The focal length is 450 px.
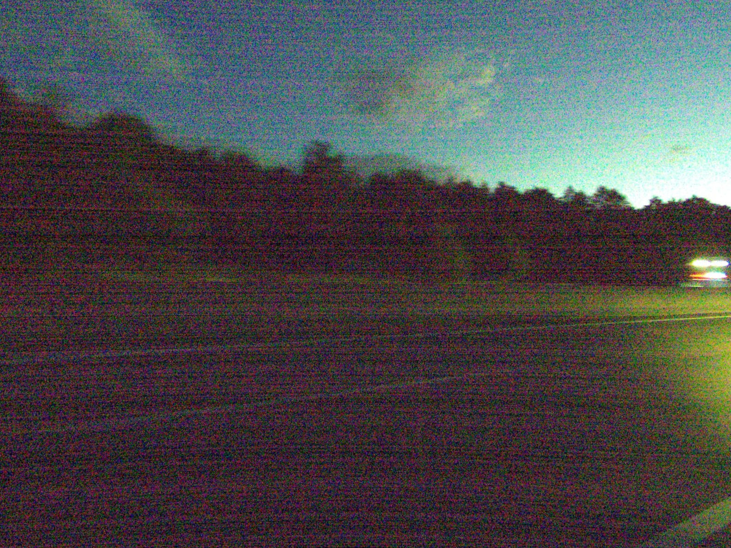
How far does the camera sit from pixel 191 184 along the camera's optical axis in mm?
52068

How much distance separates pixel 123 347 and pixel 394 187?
6972cm

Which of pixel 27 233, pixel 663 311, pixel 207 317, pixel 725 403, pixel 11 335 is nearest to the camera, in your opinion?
pixel 725 403

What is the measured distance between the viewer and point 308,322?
34.9 feet

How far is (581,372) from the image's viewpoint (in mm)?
7127

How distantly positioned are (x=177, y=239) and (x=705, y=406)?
30.8 meters

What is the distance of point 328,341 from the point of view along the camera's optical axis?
369 inches

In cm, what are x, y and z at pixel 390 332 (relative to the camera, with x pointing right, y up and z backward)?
(61, -139, -1114)

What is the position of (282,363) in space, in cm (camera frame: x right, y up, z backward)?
(-132, -136, -706)

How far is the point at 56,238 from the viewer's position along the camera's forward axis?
26.3 meters

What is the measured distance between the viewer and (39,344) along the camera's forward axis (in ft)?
25.4

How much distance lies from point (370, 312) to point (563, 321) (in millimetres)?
7106

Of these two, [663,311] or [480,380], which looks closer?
[480,380]

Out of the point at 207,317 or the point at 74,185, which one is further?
the point at 74,185

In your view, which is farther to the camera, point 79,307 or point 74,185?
point 74,185

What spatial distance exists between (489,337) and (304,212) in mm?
53878

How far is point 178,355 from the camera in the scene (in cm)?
757

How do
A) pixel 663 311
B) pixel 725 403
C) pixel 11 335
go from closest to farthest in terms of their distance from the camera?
pixel 725 403
pixel 11 335
pixel 663 311

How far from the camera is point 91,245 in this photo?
2737 centimetres

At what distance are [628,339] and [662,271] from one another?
71.7m

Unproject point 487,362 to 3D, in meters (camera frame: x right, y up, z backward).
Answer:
(2.07, -1.44, -7.67)

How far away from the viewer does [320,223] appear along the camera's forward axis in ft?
202

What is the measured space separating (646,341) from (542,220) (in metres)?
74.6
